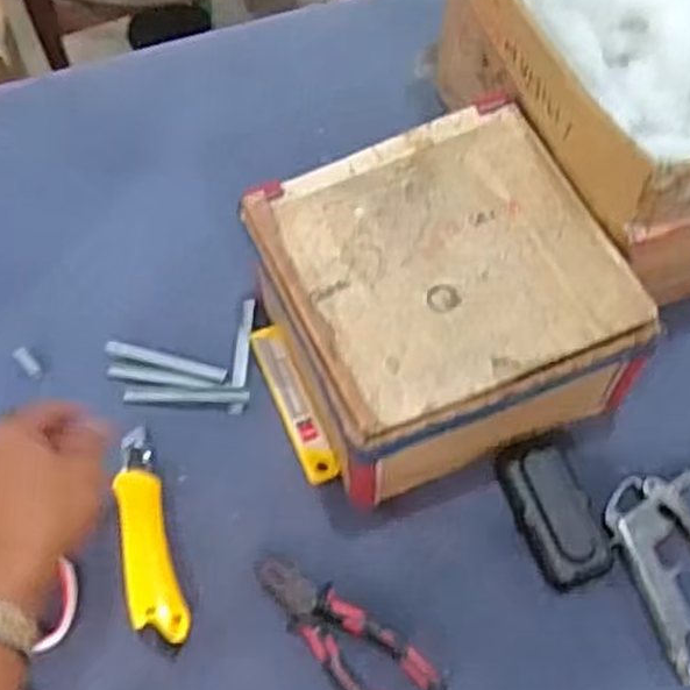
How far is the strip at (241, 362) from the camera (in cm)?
71.3
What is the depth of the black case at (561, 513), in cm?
63.9
